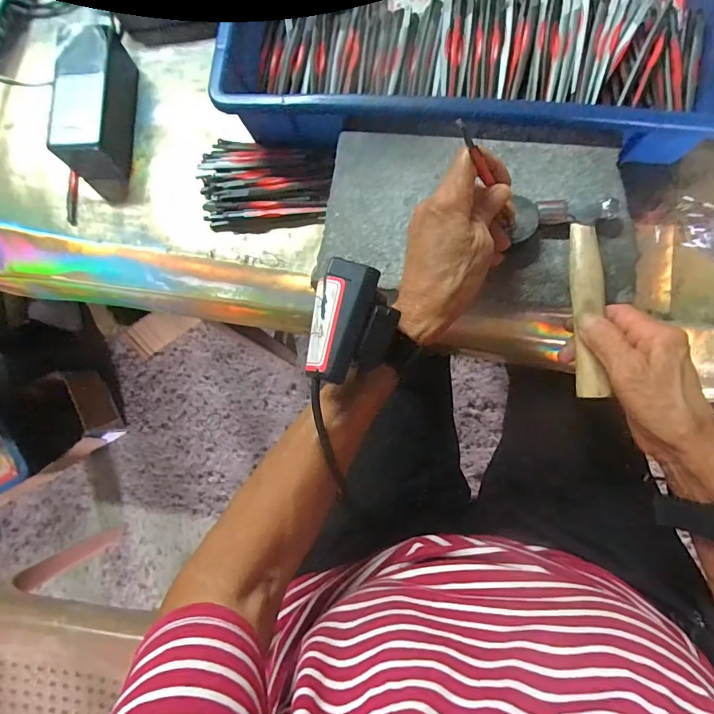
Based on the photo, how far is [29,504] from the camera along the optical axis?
0.944 metres

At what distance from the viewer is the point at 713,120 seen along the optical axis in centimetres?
33.6

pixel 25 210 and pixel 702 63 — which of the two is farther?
pixel 25 210

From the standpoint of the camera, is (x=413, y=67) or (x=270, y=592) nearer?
(x=270, y=592)

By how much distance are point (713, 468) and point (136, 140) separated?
0.546 metres

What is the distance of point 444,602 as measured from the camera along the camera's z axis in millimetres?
267

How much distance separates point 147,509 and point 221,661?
84.3cm

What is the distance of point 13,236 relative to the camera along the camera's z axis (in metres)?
0.444

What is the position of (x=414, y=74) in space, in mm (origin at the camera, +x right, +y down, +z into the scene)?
(51, -250, 393)

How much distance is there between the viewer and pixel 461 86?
38.4 centimetres

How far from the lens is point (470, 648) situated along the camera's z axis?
233mm

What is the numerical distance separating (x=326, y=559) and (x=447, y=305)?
0.252 metres

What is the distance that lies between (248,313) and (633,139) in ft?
1.197

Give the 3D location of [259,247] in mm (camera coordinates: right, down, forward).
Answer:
(-94, -104, 424)

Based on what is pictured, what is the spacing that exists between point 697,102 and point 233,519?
1.601 feet

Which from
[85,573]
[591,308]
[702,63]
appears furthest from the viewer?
[85,573]

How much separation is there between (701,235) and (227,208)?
428mm

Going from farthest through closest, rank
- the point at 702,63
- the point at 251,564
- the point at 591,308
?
the point at 702,63
the point at 591,308
the point at 251,564

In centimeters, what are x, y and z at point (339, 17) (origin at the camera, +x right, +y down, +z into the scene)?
(-1.7, -31.8, 41.6)

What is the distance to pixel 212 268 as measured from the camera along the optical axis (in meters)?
0.425

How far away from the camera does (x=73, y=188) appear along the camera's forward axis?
437 millimetres

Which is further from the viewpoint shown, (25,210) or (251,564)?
(25,210)

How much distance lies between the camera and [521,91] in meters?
0.376
